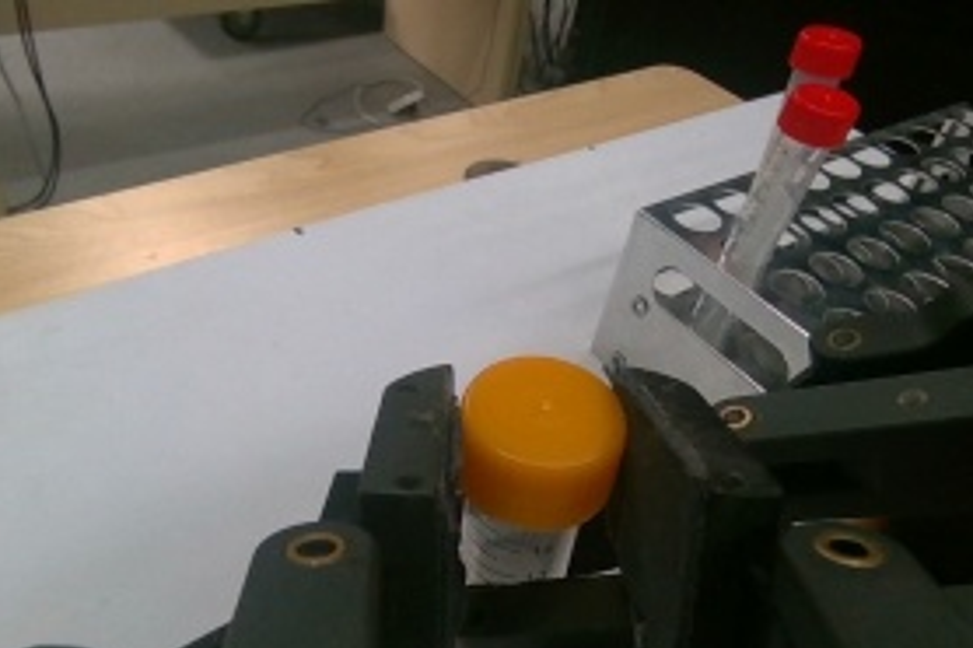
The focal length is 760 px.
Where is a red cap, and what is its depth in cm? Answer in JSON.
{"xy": [817, 113], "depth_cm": 22.5}
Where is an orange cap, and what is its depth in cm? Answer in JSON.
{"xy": [540, 411], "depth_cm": 9.9}
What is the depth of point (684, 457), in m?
0.080
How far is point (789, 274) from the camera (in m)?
0.267
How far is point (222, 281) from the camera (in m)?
0.343
